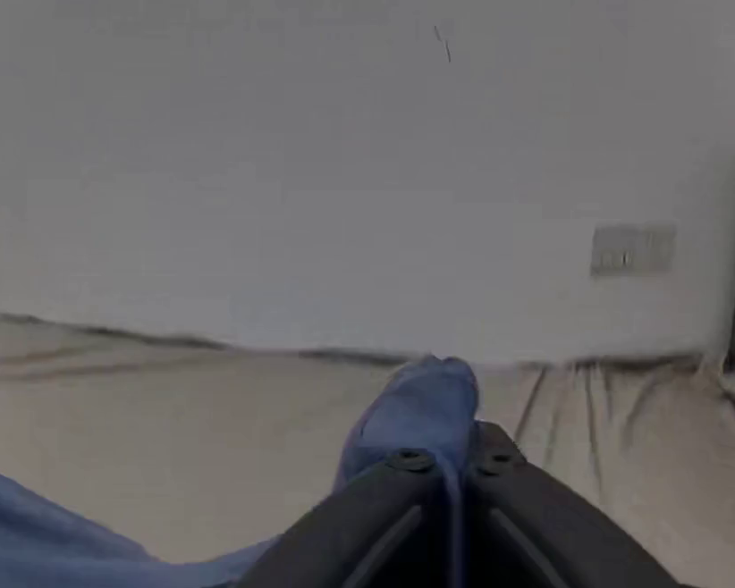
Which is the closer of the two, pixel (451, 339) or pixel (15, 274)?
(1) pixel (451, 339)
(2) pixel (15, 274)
(1) pixel (451, 339)
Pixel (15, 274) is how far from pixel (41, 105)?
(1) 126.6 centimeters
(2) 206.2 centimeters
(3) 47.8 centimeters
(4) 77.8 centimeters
(3) 47.8 centimeters
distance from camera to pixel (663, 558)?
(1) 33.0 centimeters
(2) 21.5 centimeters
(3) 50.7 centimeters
(3) 50.7 centimeters
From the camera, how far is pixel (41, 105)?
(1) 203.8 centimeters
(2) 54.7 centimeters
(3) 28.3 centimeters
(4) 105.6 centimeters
(4) 105.6 centimeters
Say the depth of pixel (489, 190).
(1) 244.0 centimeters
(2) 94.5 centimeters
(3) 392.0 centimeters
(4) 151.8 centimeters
(2) 94.5 centimeters
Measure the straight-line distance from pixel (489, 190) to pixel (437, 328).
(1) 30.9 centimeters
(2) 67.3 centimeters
(1) 30.9 centimeters
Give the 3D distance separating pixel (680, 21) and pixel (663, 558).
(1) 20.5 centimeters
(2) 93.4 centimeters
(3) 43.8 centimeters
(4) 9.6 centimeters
(2) 93.4 centimeters
